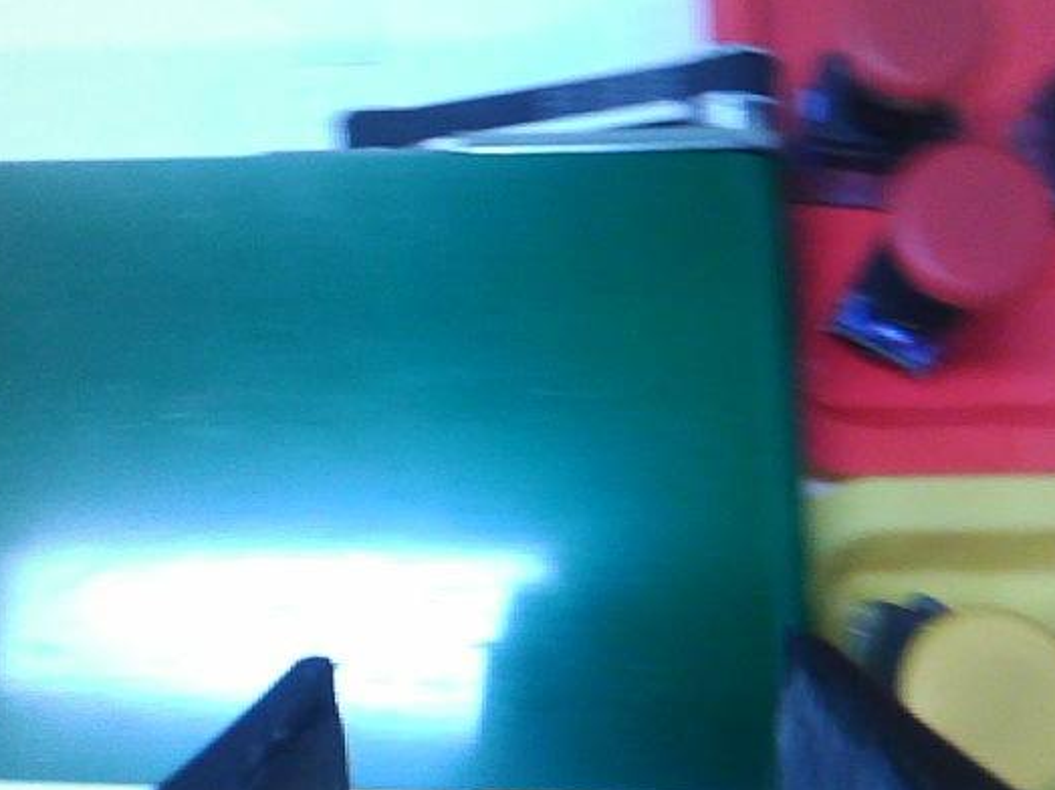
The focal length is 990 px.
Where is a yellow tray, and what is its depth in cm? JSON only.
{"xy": [882, 539], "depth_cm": 27.0}
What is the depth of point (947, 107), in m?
0.247
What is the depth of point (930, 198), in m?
0.230
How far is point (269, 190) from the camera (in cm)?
24.2
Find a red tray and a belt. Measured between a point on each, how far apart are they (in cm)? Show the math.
Red tray: pixel (1043, 396), depth ≈ 29.8 cm
Belt: pixel (319, 396), depth ≈ 23.4 cm
Offset in the image plane ≈ 20.1 cm
Depth offset = 29.8 - 23.4 = 6.4 cm
Distance = √(offset in the image plane² + depth offset²) = √(20.1² + 6.4²) = 21.1 cm
